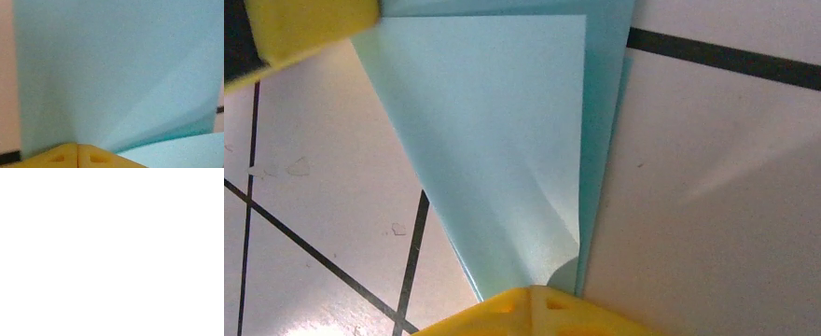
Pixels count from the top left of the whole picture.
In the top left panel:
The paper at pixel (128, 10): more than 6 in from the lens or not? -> no
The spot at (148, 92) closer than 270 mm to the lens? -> yes
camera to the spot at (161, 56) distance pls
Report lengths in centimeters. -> 11.4 cm
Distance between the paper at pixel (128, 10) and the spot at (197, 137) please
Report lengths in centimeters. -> 7.9 cm
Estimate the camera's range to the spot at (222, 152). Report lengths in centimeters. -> 16.9 cm
